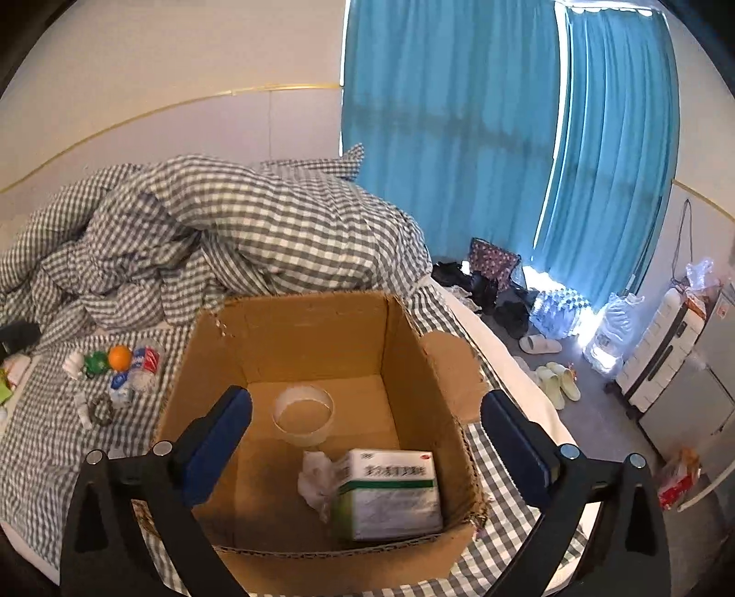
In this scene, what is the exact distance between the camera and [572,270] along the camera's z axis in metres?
1.70

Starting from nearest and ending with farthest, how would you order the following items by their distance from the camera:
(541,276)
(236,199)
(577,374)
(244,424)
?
(244,424)
(236,199)
(577,374)
(541,276)

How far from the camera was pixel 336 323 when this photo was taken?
370 millimetres

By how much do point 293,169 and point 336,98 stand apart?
2.961 ft

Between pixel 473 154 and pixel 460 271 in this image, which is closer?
pixel 473 154

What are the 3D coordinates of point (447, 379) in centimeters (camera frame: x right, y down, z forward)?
(6.9, 6.2, 23.4)

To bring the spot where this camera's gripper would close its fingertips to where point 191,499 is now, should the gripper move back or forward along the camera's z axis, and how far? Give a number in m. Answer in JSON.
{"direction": "back", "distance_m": 0.073}

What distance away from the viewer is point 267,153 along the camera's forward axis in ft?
3.66

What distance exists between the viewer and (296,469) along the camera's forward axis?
29.7cm

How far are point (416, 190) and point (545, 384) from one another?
123.6 centimetres

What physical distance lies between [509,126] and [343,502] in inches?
78.37

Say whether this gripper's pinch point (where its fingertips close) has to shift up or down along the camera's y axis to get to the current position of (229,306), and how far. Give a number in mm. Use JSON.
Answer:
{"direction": "up", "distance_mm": 39}

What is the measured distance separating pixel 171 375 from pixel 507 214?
206.3cm

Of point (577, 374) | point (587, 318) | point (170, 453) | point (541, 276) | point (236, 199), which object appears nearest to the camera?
point (170, 453)

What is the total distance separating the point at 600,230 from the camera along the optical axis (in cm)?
138.7

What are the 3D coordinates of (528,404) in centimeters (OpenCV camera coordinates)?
(23.9, 14.3, 35.8)

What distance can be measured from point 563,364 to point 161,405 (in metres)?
1.67

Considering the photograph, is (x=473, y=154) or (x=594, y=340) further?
(x=473, y=154)

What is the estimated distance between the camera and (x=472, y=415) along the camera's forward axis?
0.664ft

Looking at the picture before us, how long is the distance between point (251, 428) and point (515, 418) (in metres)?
0.35

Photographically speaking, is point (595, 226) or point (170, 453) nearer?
point (170, 453)

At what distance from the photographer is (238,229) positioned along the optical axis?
343mm

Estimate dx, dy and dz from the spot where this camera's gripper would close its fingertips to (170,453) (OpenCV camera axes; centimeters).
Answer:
(-6.0, 0.7, -6.8)

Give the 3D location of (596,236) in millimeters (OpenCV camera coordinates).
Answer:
(1565, -493, 1429)

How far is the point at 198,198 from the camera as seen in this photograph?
0.35 m

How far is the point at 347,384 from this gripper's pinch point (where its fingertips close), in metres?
0.30

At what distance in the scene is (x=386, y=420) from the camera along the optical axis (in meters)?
0.36
